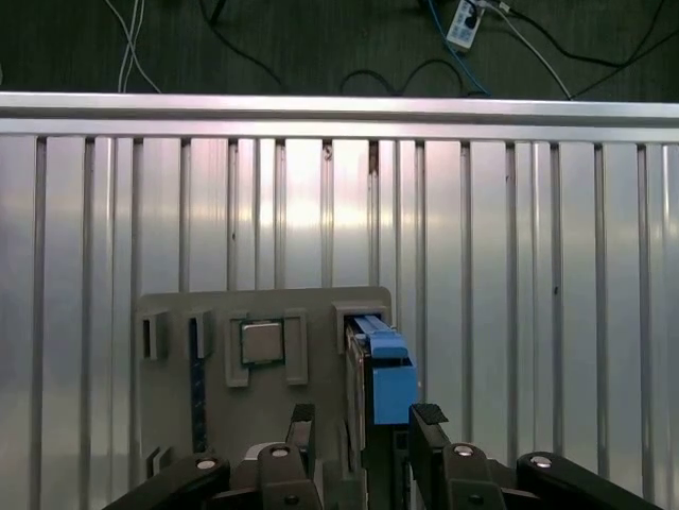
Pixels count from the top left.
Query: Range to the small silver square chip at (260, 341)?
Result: 0.335 m.
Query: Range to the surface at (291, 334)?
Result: 0.339 m.
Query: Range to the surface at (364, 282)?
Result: 0.357 m.
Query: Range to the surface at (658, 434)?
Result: 0.364 m.
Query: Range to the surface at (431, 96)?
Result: 1.212 m.
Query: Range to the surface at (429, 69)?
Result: 1.214 m.
